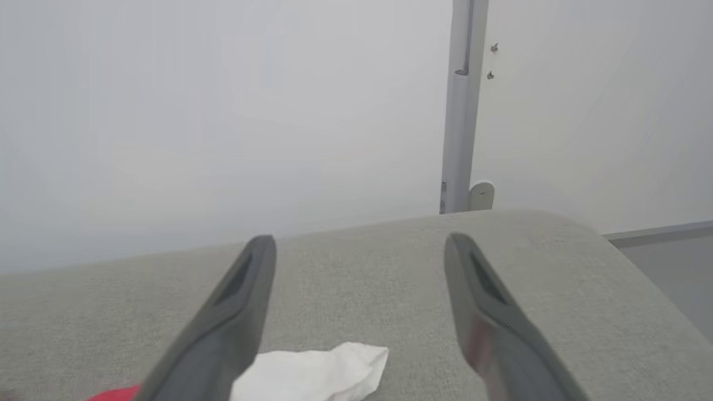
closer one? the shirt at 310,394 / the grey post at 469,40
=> The shirt
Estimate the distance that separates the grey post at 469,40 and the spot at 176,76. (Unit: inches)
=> 14.5 inches
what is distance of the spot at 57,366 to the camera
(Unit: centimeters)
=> 31.4 centimeters
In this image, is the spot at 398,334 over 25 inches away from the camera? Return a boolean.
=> False
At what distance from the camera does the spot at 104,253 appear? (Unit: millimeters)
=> 590 millimeters
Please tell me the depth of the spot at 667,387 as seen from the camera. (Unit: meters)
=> 0.295 meters
